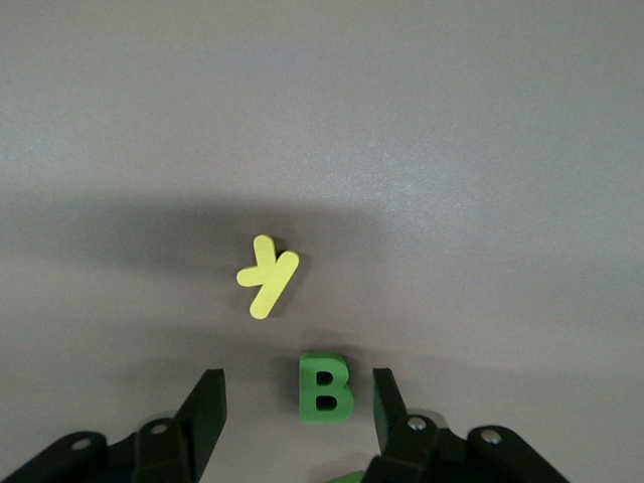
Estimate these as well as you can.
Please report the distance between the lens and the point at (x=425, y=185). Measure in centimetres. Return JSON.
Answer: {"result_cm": 17.4}
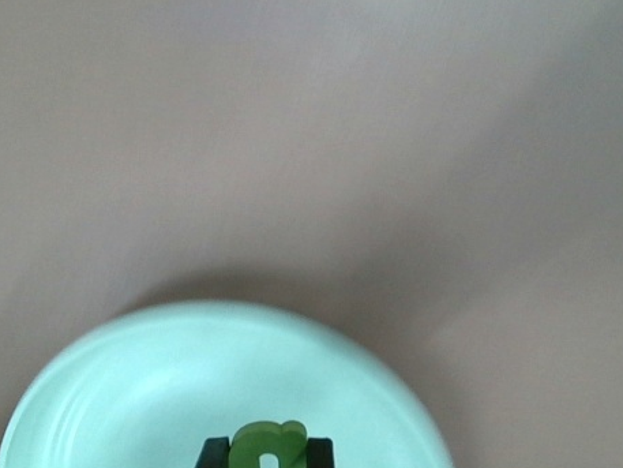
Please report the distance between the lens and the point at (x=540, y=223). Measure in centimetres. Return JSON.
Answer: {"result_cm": 21.4}
